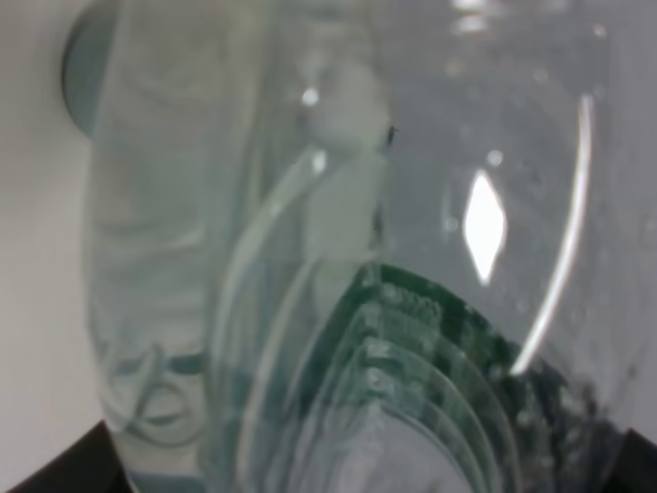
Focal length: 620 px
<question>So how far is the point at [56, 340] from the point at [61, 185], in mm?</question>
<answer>Around 68 millimetres.</answer>
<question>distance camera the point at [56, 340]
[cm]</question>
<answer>About 27.5 centimetres from the camera.</answer>
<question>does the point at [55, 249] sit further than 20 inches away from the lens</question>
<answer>No</answer>
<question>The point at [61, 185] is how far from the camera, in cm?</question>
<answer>I'd estimate 26.9 centimetres.</answer>
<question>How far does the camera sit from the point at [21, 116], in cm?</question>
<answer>Estimated at 24.6 centimetres.</answer>
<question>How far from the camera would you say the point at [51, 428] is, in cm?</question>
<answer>27.8 centimetres.</answer>
